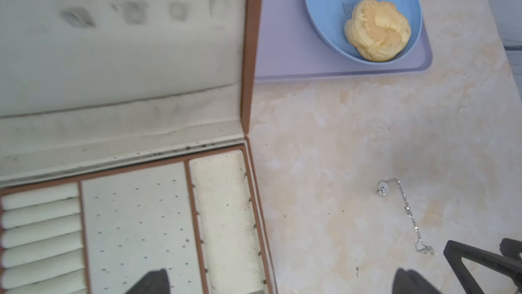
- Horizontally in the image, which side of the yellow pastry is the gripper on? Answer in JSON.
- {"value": "left"}
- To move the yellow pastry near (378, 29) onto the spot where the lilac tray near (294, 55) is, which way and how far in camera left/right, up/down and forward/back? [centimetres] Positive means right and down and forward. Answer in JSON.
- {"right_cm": -11.9, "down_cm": 3.4, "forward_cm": 0.2}
